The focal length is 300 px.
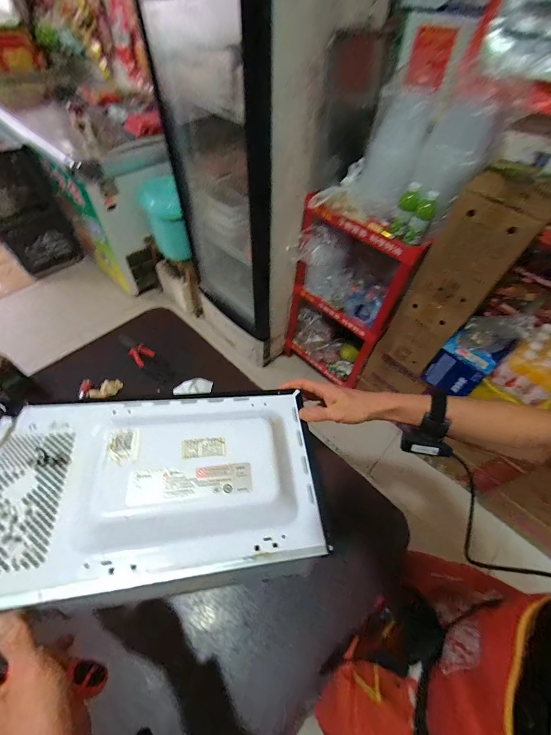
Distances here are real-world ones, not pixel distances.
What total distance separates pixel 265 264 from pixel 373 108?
0.611m

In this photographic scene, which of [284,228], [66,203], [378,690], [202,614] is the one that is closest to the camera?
[378,690]

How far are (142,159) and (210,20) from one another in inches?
34.26

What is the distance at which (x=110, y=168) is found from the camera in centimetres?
152.8

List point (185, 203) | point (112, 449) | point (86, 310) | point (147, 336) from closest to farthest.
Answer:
point (112, 449) → point (147, 336) → point (185, 203) → point (86, 310)

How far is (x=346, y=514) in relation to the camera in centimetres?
67.8

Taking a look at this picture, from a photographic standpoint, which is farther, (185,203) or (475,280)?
(185,203)

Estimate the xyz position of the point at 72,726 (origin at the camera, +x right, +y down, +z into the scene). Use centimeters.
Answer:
(-17.6, 31.2, 26.0)

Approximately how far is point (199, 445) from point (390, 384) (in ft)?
4.189

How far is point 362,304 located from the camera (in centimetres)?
124.7

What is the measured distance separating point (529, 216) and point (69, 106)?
6.659 feet

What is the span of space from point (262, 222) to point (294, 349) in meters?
0.735

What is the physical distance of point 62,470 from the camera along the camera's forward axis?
38.0cm

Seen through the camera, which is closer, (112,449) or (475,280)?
(112,449)

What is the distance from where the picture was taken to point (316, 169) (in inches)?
41.01

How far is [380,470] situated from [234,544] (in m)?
1.204

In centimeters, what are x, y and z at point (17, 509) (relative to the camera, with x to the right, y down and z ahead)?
(-30.3, 16.7, 35.2)

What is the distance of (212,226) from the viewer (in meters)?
1.413

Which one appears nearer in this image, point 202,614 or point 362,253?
point 202,614

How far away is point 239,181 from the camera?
3.874 ft

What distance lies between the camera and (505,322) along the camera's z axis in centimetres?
99.8

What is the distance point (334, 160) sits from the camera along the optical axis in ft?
3.381

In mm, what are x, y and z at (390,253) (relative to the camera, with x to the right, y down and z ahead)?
(395, -390, 1023)
